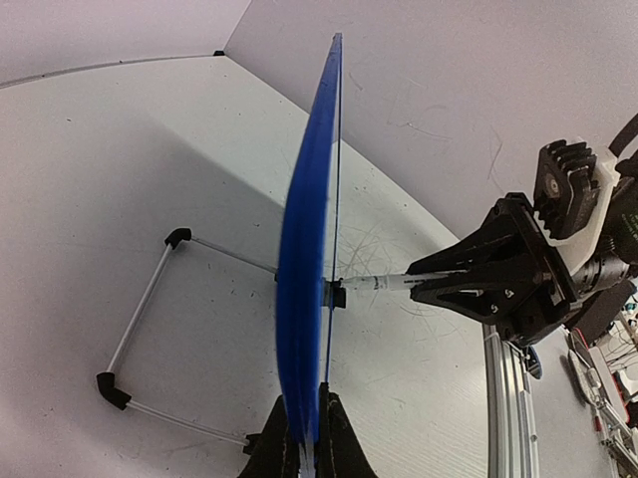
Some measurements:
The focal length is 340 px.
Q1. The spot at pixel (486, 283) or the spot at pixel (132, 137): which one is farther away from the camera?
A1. the spot at pixel (132, 137)

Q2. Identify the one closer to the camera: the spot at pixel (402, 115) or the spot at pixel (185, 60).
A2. The nearer one is the spot at pixel (185, 60).

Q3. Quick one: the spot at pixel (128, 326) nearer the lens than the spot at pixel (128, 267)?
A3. yes

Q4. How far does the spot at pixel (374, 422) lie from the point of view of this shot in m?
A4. 0.259 m from the camera.

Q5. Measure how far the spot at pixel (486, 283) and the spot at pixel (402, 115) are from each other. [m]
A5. It comes to 0.548 m.

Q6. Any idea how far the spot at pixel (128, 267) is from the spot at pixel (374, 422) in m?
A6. Just about 0.239 m.

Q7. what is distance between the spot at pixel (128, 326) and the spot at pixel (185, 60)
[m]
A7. That's roughly 0.534 m.

